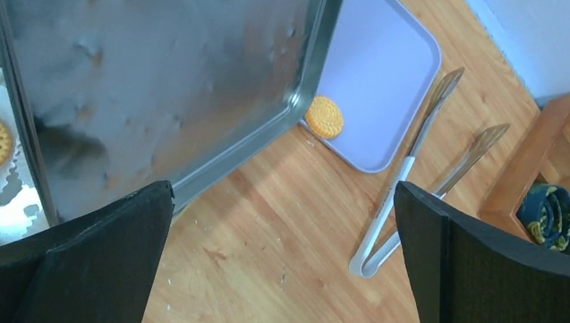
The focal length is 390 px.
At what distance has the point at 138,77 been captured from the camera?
0.170 m

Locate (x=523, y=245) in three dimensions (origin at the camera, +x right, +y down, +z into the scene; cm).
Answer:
(5.3, 1.9, 8.5)

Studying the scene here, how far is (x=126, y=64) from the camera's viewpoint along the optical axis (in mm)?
161

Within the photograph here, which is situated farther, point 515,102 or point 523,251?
point 515,102

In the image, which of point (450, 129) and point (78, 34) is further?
point (450, 129)

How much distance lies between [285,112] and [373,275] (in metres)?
0.239

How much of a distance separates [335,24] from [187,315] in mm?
269

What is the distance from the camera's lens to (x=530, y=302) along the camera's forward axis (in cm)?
6.4

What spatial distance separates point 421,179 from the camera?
18.35 inches

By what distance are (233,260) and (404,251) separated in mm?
251

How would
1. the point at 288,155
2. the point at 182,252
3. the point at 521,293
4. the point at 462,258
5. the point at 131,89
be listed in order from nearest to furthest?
the point at 521,293 → the point at 462,258 → the point at 131,89 → the point at 182,252 → the point at 288,155

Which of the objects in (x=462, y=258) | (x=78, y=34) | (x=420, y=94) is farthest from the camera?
(x=420, y=94)

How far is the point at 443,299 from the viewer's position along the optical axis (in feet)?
0.334

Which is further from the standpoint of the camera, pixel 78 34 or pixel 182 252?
pixel 182 252

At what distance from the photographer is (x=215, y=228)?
14.22 inches

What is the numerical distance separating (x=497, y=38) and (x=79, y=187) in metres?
0.611

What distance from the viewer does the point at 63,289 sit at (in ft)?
0.278

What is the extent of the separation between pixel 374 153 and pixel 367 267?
126 mm

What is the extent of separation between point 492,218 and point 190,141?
1.370ft

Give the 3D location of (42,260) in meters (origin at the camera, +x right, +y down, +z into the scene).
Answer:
(-0.048, 0.019, 0.078)

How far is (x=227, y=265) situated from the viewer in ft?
1.185

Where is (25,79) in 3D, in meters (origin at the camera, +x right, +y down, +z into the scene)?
(-0.088, -0.028, 0.131)

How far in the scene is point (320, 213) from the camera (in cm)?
40.6
